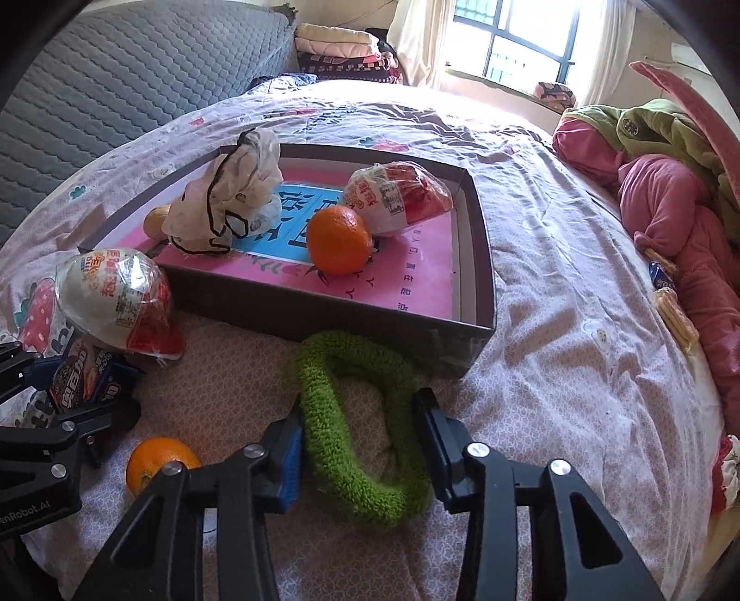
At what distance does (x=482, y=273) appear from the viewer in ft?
0.483

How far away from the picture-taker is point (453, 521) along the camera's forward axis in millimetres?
89

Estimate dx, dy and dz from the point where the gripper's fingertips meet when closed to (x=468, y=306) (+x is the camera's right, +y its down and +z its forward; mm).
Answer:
(53, -46, 16)

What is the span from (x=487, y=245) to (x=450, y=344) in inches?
2.88

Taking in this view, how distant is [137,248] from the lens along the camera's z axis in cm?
17.7

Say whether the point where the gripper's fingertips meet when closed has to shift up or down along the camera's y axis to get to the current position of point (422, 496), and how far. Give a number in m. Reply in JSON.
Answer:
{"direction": "down", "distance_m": 0.027}

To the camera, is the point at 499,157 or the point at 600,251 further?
the point at 499,157

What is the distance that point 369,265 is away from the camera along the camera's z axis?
0.173 metres

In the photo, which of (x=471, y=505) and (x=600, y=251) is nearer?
(x=471, y=505)

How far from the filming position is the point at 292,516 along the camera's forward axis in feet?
0.292

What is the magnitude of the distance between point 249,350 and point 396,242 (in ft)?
0.400

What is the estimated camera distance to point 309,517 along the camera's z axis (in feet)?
0.294

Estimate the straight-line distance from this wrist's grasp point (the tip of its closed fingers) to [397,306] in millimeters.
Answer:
53

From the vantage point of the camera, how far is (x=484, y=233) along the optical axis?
6.35 inches

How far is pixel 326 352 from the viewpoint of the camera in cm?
11.7

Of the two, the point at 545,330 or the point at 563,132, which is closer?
the point at 545,330

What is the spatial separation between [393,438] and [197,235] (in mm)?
154

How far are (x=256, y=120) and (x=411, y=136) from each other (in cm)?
30.1

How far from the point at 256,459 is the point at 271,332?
7.7 centimetres

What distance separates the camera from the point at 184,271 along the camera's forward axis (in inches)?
4.68

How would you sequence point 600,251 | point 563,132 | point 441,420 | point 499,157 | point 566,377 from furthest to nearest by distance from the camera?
point 563,132 > point 499,157 > point 600,251 > point 566,377 > point 441,420

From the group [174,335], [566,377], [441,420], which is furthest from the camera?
[566,377]

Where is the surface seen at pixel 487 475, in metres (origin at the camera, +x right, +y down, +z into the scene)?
(0.032, 0.040, 0.063)

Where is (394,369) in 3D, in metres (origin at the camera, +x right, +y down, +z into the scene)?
(0.011, 0.019, 0.115)

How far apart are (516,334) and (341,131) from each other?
41.5cm

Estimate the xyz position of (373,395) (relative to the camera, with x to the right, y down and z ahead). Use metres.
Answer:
(0.003, 0.031, 0.120)

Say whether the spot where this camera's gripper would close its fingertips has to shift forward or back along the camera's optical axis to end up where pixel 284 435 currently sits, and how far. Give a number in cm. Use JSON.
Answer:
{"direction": "back", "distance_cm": 4.3}
